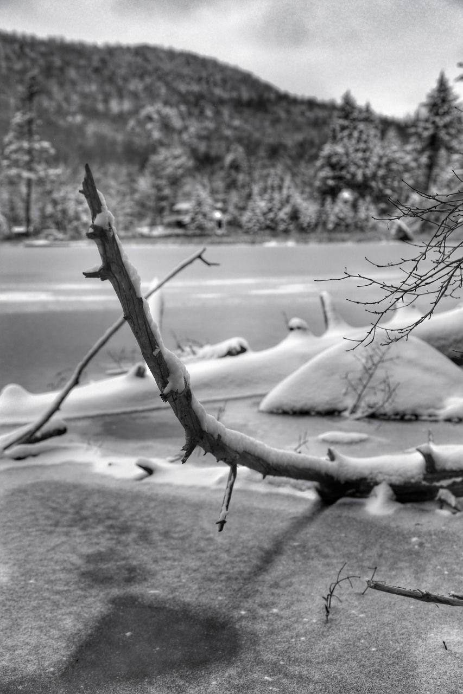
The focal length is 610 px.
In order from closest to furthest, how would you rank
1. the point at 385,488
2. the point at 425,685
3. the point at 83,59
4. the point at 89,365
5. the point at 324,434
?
the point at 425,685
the point at 385,488
the point at 324,434
the point at 89,365
the point at 83,59

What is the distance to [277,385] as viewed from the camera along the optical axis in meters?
7.79

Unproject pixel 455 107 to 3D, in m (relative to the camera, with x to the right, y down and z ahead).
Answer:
(1.03, -1.10, 2.81)

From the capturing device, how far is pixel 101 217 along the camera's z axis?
2.56 metres

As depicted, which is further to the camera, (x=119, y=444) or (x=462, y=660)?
(x=119, y=444)

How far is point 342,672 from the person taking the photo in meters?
2.72

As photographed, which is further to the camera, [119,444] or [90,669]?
[119,444]

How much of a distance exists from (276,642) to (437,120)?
28.5 meters

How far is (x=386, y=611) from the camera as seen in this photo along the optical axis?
321 centimetres

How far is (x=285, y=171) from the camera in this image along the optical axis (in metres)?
51.5

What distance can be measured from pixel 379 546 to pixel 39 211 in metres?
46.9

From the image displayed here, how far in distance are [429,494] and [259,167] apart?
54.5 metres

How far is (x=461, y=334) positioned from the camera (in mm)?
9203

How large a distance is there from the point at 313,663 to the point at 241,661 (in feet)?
1.07

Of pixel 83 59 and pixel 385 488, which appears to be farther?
pixel 83 59

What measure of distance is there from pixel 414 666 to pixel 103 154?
47.9 m

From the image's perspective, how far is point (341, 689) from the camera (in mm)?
2613

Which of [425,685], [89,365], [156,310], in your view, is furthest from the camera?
[89,365]

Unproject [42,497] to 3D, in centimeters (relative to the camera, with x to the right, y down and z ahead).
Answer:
(-152, 121, 491)

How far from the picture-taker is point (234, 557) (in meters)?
3.88

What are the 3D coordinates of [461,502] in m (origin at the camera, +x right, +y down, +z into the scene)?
(1.70, 1.15, 4.55)

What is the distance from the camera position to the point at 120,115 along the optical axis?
170 feet

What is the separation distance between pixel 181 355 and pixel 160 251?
14837 mm
